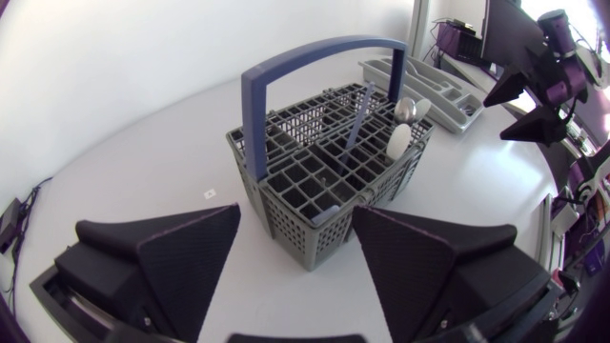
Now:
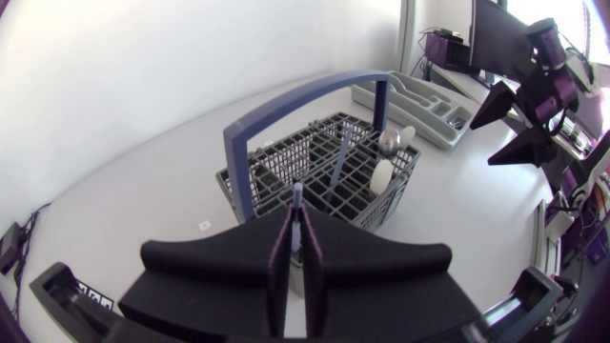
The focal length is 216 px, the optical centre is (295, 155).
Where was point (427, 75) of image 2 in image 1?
[438, 65]
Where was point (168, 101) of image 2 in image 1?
[176, 72]
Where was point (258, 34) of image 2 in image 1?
[271, 10]
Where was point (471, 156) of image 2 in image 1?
[480, 144]
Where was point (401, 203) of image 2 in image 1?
[412, 181]
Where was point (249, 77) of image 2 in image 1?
[260, 52]
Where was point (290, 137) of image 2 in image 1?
[304, 102]
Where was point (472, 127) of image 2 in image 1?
[486, 104]
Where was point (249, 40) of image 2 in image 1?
[261, 15]
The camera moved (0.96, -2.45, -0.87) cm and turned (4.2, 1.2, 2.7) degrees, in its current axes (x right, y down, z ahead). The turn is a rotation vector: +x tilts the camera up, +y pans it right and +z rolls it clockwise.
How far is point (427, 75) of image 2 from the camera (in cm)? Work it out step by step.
Match in image 1: (438, 65)
Lens distortion: too large to triangulate
Depth by eye ≈ 122.8 cm
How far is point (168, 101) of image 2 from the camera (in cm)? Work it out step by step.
Match in image 1: (176, 72)
Lens distortion: too large to triangulate
Depth by eye ≈ 53.0 cm
